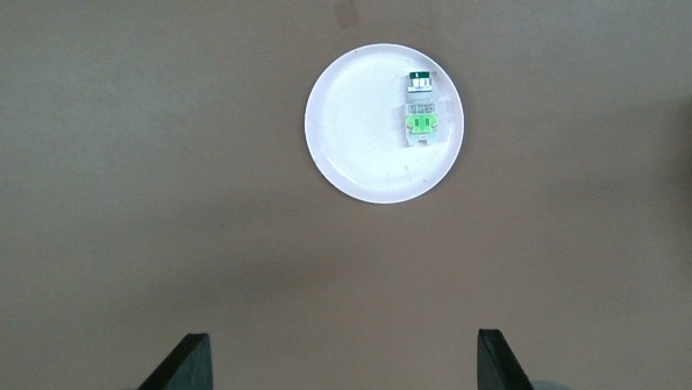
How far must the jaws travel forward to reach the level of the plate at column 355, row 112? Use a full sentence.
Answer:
The fingertips would draw level with the plate at column 355, row 112 after a forward move of 0.384 m.
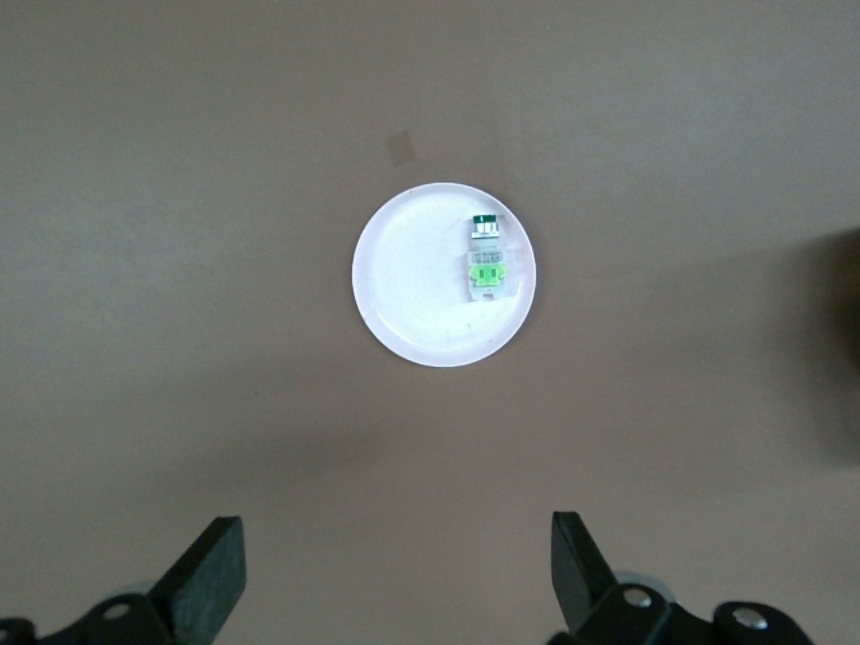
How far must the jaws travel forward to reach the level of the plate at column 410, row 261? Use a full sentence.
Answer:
The fingertips would draw level with the plate at column 410, row 261 after a forward move of 0.384 m.
